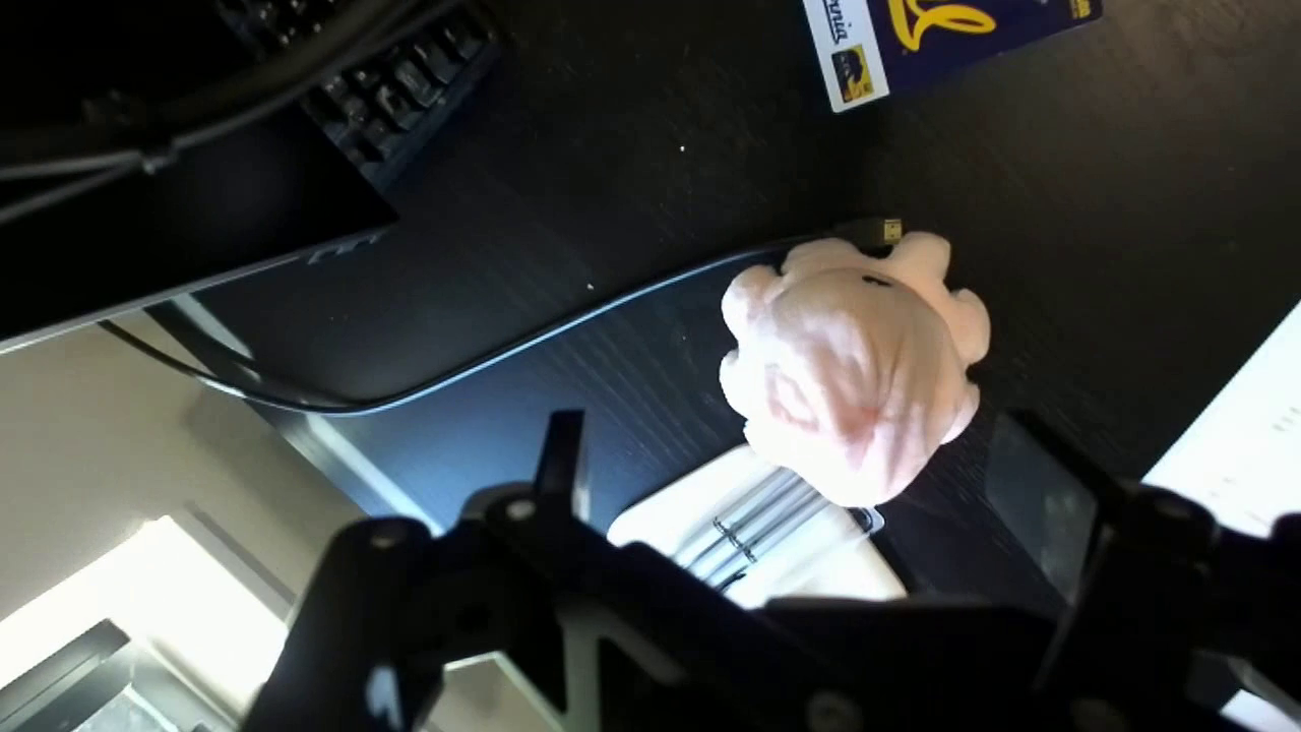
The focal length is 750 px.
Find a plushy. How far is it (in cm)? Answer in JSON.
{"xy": [851, 392], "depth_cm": 33.6}
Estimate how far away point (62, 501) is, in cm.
62.4
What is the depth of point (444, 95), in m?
0.444
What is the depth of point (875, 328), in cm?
33.0
